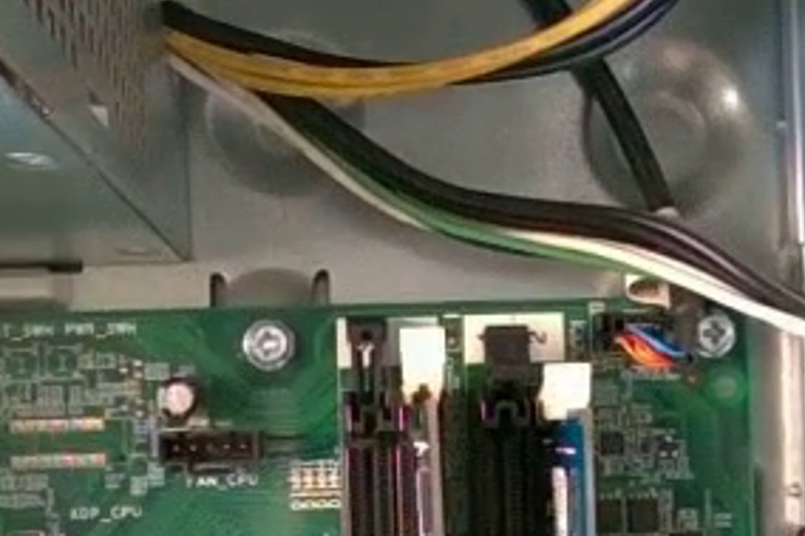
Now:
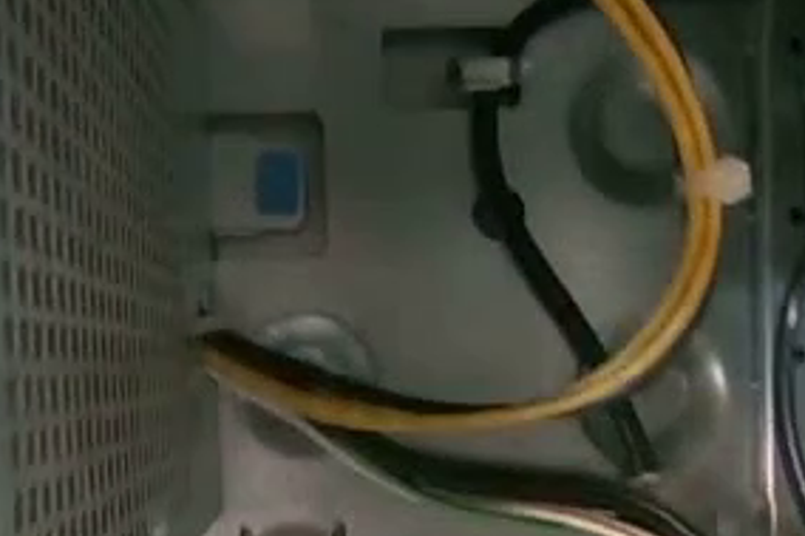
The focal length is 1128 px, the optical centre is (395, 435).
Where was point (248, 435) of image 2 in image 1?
[220, 171]
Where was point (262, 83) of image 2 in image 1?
out of view
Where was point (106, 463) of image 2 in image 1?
out of view
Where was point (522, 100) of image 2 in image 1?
out of view
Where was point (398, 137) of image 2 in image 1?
out of view
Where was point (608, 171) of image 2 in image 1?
out of view
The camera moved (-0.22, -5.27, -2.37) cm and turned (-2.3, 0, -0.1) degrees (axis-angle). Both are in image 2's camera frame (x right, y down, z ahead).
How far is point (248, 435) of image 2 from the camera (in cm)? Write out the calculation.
In image 1: (220, 171)
Lens distortion: small
Corrected for the turn = (220, 171) rotated by (2.3, 0, 0.1) degrees = (219, 122)
Disparity in y = 122 - 435 = -313 px
Pixels from centre = 122 - 435 = -313 px
Depth = (focal length * move down - pixels from centre * move ahead) / disparity = (1128 * (-5.27) - (-313) * (-2.37)) / (-313) = (-5944.56 - 741.81) / (-313) = -6686.37 / (-313) = 21.4 cm
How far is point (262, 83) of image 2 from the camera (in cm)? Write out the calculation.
In image 1: out of view, so can't triangulate
Depth by eye ≈ 20.9 cm
